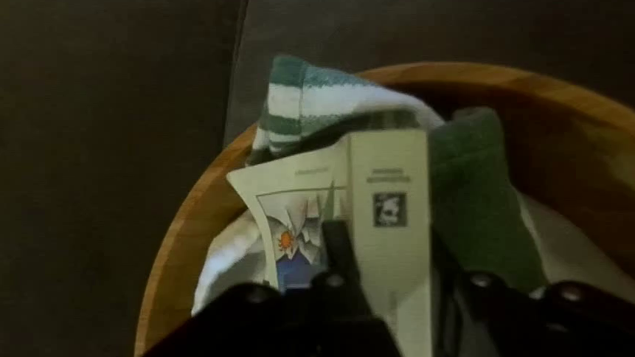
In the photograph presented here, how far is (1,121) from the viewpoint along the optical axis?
1.537 feet

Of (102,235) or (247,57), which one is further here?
(102,235)

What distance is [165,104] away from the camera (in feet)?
1.388

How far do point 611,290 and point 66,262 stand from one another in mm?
408

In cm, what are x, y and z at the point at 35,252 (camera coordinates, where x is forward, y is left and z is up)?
(46.6, 25.1, -6.6)

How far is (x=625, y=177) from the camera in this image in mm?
218

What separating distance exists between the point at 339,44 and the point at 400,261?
9.50 inches

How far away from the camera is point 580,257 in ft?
0.856

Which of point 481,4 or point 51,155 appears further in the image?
point 51,155

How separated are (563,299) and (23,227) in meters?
0.469

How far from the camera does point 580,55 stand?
1.004 feet

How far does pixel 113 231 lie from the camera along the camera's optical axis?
17.41 inches

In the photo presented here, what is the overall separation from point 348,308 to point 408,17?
0.882 feet

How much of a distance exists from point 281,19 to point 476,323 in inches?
12.45

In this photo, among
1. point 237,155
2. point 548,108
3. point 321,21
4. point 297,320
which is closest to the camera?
point 297,320

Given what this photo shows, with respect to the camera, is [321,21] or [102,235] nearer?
[321,21]

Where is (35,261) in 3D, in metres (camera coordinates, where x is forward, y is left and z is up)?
(0.467, 0.252, -0.074)

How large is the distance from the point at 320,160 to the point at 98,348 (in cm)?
36.0

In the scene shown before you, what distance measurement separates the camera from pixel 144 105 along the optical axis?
1.404 ft

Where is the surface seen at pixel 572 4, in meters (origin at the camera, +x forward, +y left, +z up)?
(0.310, -0.140, 0.096)

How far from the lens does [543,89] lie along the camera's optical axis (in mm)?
199

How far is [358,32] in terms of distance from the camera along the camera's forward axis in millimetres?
361

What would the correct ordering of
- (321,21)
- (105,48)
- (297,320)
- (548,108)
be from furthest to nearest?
(105,48) → (321,21) → (548,108) → (297,320)
